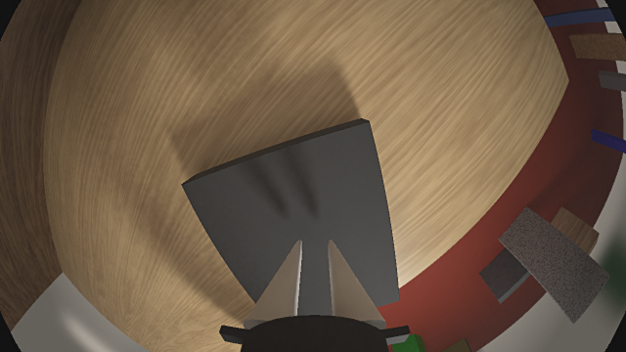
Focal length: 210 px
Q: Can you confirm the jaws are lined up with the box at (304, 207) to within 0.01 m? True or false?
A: False.
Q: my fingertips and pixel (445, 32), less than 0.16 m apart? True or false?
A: False.
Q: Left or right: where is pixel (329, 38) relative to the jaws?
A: Right.
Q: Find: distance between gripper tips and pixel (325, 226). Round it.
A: 0.02 m.
